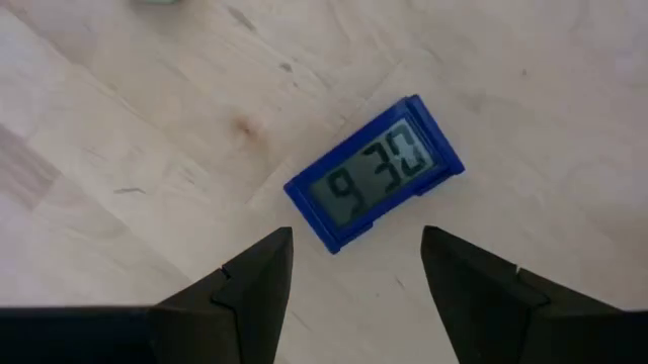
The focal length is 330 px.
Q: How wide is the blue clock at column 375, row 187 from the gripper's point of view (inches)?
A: It's about 1.4 in across.
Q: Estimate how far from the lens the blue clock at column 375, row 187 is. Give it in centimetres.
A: It's roughly 14.1 cm from the lens.
